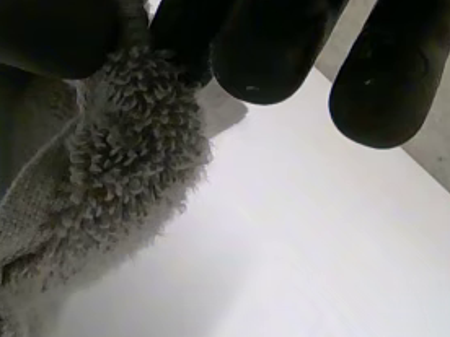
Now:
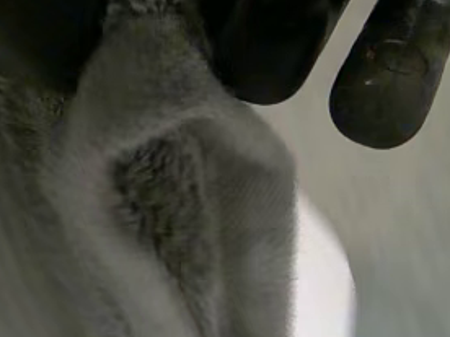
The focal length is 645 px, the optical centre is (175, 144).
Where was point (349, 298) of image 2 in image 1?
out of view
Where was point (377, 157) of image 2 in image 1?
out of view
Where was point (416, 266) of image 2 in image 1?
out of view
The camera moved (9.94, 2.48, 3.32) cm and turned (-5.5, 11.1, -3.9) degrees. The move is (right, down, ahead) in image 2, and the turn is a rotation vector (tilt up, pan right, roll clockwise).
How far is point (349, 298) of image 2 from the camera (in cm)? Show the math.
Match in image 1: out of view, so can't triangulate
Depth by eye ≈ 62.1 cm
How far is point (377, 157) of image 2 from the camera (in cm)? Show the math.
Match in image 1: out of view, so can't triangulate
Depth by eye ≈ 61.4 cm
